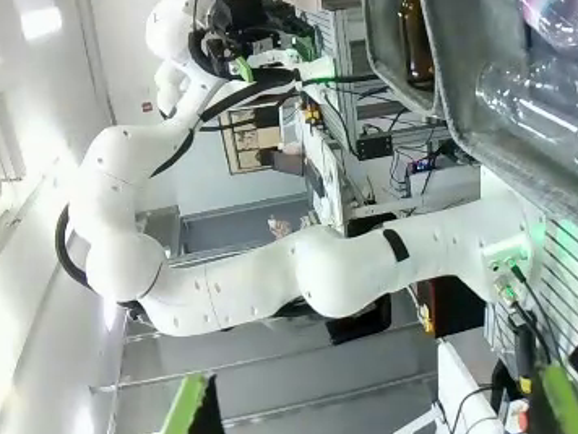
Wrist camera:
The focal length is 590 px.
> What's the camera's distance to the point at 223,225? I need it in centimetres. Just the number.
478.4
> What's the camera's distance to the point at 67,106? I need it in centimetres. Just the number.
418.8
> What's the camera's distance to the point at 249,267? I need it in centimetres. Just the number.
87.3
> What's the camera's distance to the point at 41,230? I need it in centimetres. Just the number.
347.1
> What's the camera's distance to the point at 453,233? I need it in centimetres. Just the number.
92.4
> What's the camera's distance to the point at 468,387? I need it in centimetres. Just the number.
107.5
